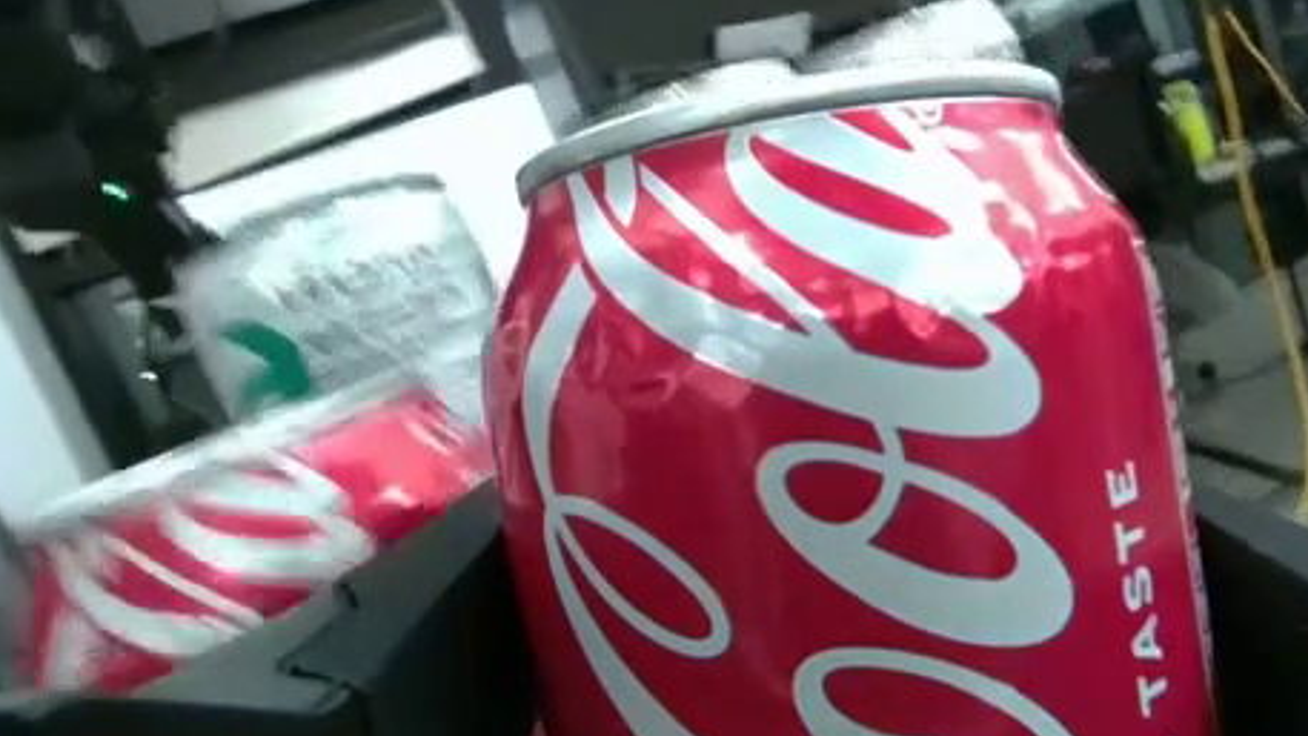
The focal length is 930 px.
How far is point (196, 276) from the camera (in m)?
0.171
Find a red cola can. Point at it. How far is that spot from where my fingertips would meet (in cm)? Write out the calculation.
Where the fingertips would meet: at (875, 500), depth ≈ 10.9 cm
Red cola can: at (851, 459), depth ≈ 6.5 cm
Forward = object depth - fingertip depth = 6.5 - 10.9 = -4.4 cm
Right of the fingertips ≈ -0.6 cm
Down from the fingertips ≈ -1.0 cm
Straight-line distance = √(forward² + right² + down²) = √((-4.4)² + (-0.6)² + (-1.0)²) = 4.6 cm
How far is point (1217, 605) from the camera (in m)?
0.084
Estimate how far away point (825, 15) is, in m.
3.421
